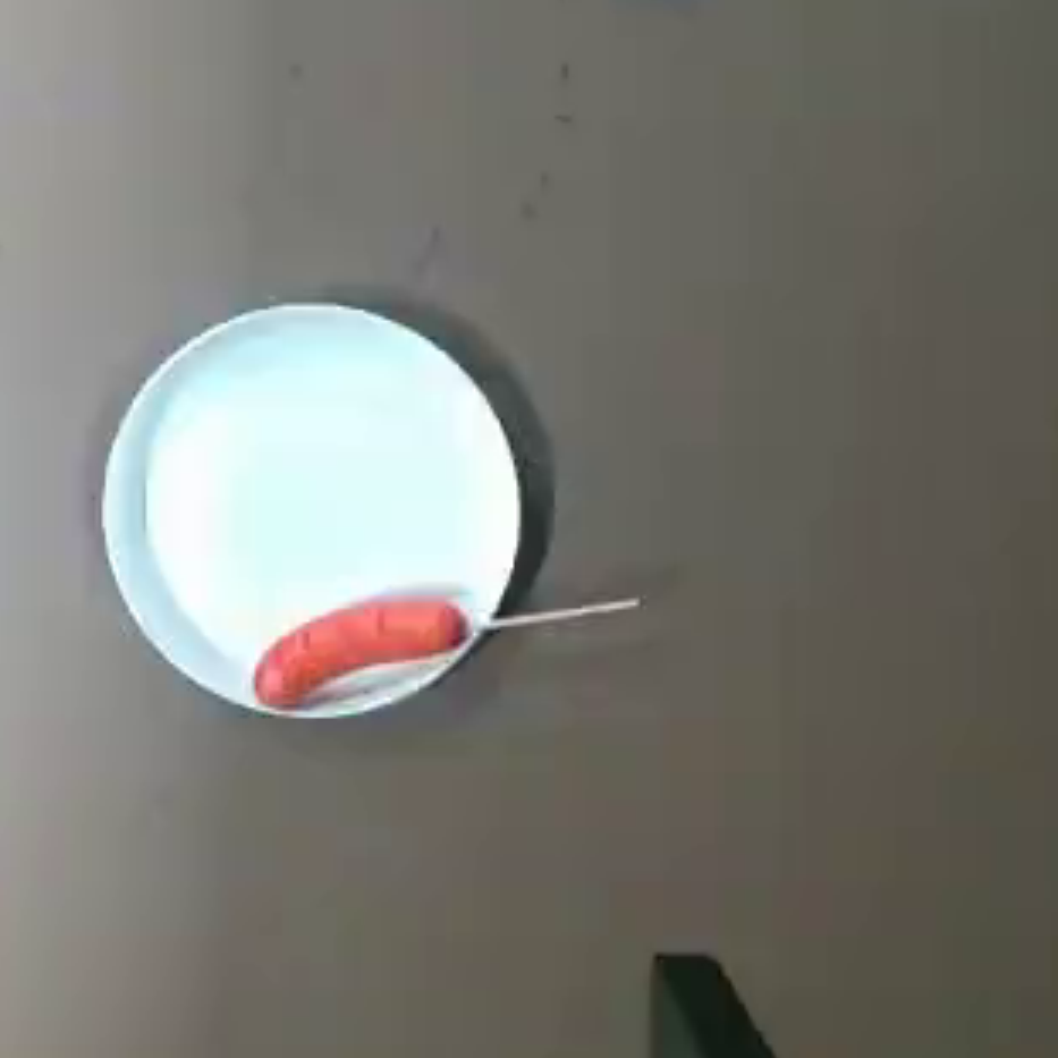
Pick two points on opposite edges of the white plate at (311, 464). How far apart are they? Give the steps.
True span ≈ 18.3 cm
Opposite edges: (113, 566), (494, 419)
Span in the image = √((494 − 113)² + (566 − 419)²) = 408 px
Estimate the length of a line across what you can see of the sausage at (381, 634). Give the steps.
True span ≈ 9.3 cm
Opposite edges: (258, 679), (456, 607)
Span in the image = √((456 − 258)² + (679 − 607)²) = 211 px
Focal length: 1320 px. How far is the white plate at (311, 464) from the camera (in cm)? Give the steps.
Depth = focal length × true span / span in the image = 1320 × 18.3 / 408 = 59.2 cm
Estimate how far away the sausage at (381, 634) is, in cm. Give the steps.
Depth = focal length × true span / span in the image = 1320 × 9.3 / 211 = 58.2 cm
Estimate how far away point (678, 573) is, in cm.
59.8
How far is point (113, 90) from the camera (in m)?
0.582
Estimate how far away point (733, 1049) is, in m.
0.115
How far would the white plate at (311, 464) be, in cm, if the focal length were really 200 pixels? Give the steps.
Depth = focal length × true span / span in the image = 200 × 18.3 / 408 = 9.0 cm
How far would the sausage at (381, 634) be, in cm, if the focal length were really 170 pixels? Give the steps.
Depth = focal length × true span / span in the image = 170 × 9.3 / 211 = 7.5 cm
